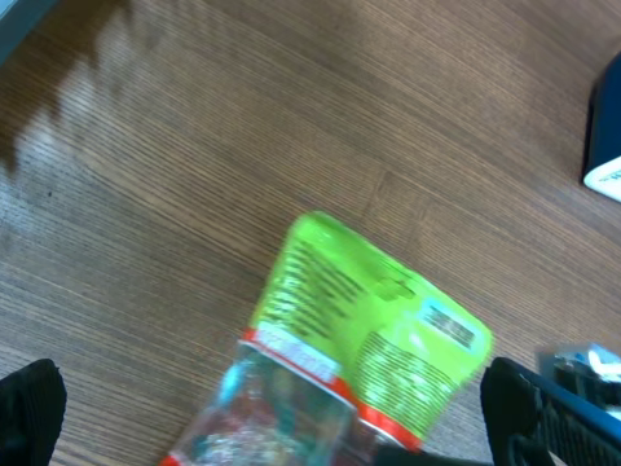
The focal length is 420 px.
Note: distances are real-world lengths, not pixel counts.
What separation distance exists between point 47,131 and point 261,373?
17.1 centimetres

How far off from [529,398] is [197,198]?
193 millimetres

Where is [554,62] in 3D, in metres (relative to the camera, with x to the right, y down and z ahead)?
(0.200, -0.140, 0.360)

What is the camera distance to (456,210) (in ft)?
0.978

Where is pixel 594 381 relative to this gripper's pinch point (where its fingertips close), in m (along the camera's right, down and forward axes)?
(0.117, 0.023, 0.074)

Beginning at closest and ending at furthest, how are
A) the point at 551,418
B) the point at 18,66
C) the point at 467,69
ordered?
the point at 551,418 → the point at 18,66 → the point at 467,69

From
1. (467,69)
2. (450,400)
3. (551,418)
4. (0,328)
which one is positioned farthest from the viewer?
(467,69)

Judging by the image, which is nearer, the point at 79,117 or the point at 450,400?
the point at 79,117

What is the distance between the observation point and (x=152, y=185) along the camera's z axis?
0.227 metres

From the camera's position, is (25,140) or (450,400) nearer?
(25,140)

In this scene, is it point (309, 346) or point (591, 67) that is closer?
point (309, 346)

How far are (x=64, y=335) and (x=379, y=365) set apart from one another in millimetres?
170

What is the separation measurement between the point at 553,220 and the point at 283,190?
21.1 centimetres

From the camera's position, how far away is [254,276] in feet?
0.784

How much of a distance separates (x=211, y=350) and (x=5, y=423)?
155mm

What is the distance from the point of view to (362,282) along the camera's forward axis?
0.247 metres

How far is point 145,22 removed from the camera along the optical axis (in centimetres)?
24.2

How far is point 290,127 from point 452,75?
139 millimetres

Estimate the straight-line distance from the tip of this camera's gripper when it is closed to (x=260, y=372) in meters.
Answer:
0.127

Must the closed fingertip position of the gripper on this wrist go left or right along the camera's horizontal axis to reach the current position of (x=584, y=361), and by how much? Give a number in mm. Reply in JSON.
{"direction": "right", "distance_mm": 116}

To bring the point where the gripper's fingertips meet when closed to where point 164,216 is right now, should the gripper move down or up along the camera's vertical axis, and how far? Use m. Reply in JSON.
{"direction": "up", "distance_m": 0.043}

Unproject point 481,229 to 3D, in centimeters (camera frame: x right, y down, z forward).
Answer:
(11.9, -0.2, 30.3)

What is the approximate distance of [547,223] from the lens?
0.326 metres

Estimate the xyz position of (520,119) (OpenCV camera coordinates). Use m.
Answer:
(0.161, -0.087, 0.335)

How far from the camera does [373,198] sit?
27.6 centimetres

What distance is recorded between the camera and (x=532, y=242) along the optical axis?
317mm

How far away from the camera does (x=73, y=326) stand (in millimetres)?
201
